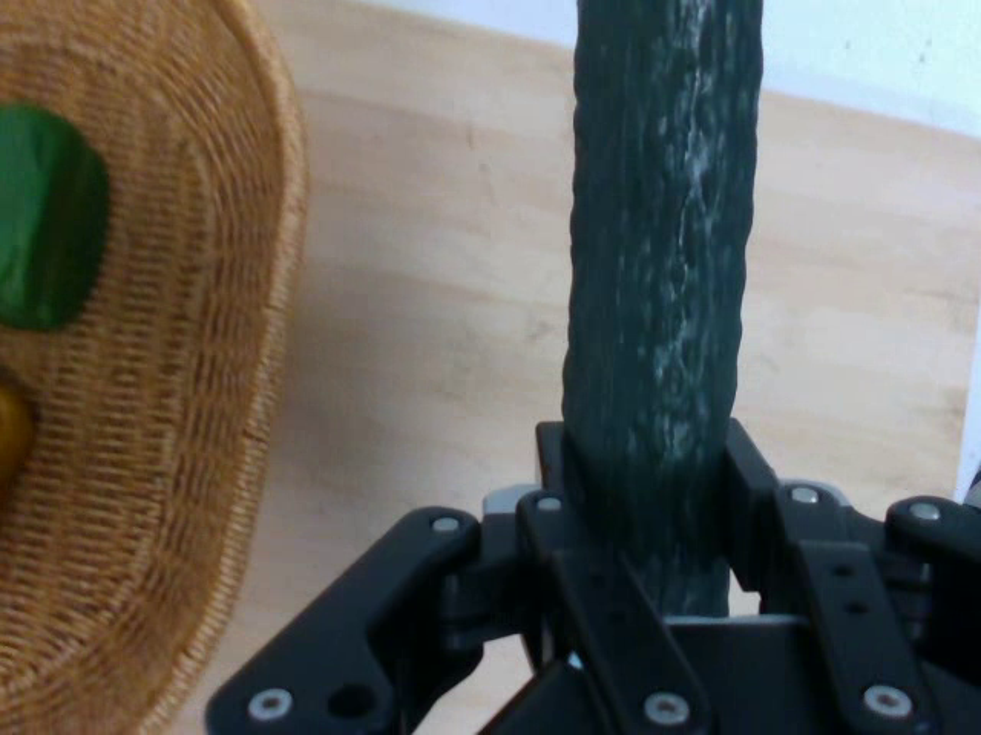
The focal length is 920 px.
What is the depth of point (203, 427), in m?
0.375
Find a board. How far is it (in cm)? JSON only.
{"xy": [429, 337], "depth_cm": 39.4}
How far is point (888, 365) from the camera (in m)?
0.403
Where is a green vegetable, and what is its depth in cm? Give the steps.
Location: (46, 215)
Edges: (55, 115), (55, 328)
Size in pixels = 328 - 115 = 213 px
Actual size ≈ 8.0 cm
Distance from the camera = focal length × actual size / size in pixels = 920 × 8.0 / 213 = 34.6 cm
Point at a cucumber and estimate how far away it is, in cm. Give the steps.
Location: (662, 291)
Edges: (571, 302), (741, 308)
Size in pixels = √((741 - 571)² + (308 - 302)²) = 170 px
Actual size ≈ 3.1 cm
Distance from the camera = focal length × actual size / size in pixels = 920 × 3.1 / 170 = 16.8 cm
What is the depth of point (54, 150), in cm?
33.8
